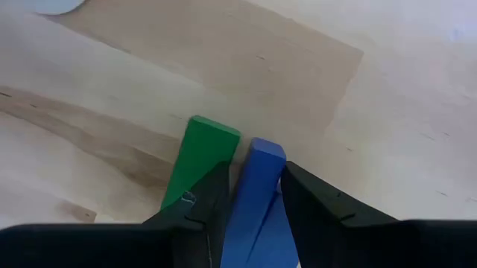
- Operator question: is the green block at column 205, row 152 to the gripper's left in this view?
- Yes
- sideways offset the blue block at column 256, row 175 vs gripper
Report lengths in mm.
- Left: 2mm
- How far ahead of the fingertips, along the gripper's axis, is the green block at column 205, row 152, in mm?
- Roughly 6mm
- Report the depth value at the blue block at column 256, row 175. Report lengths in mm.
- Roughly 104mm
